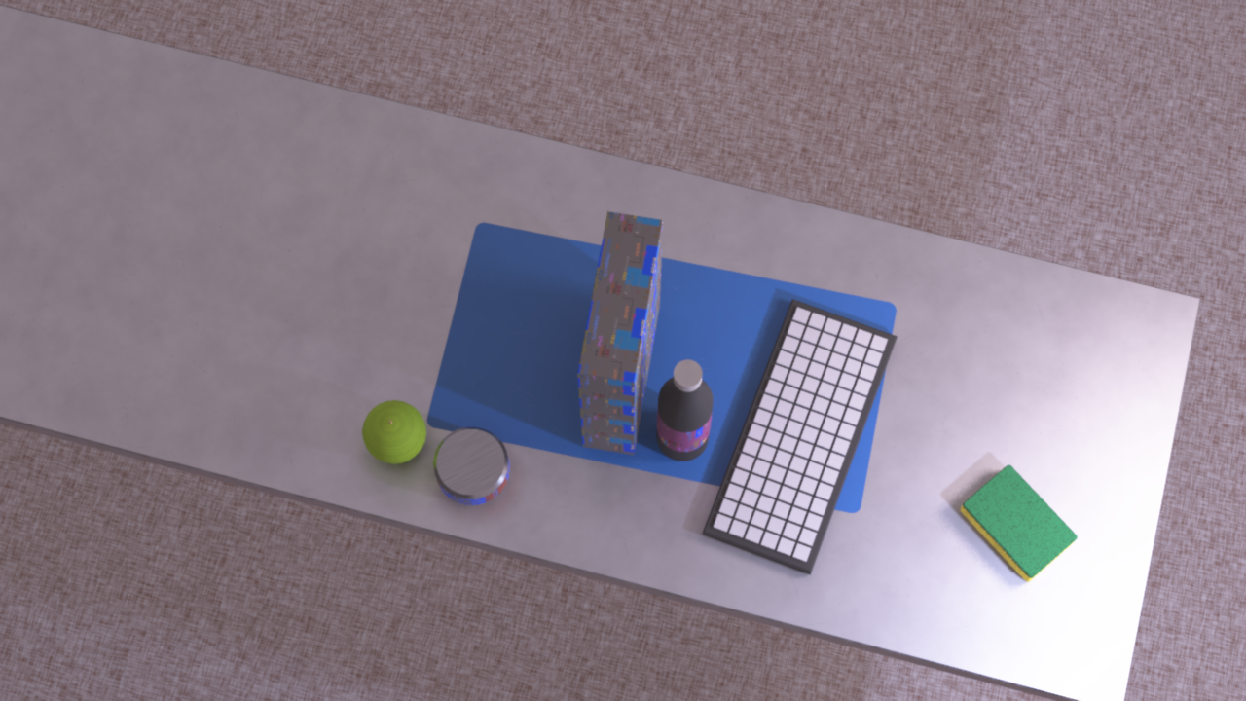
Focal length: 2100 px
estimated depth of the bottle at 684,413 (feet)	7.4
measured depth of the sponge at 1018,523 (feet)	7.7
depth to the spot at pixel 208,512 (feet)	10.8
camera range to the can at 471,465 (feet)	7.8
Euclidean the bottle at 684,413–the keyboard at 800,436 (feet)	0.7
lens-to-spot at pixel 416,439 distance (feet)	7.7
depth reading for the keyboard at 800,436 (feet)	7.9
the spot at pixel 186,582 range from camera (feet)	10.7
